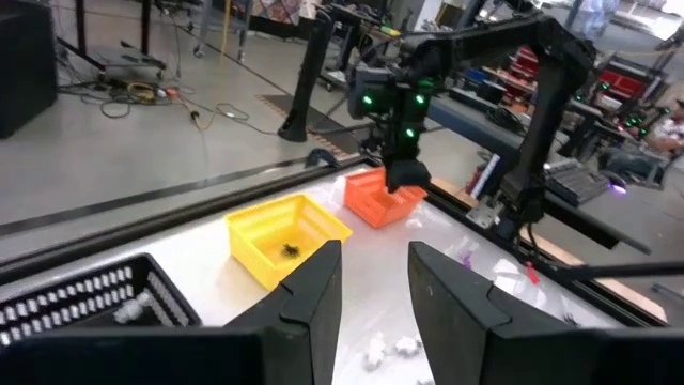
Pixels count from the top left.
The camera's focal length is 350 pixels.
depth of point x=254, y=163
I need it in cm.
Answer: 254 cm
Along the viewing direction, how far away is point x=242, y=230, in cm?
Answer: 48 cm
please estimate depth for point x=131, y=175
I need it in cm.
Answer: 199 cm
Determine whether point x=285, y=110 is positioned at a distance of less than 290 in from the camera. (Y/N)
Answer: Y
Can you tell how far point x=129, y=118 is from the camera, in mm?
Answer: 2516 mm
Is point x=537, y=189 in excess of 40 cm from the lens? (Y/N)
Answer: Y
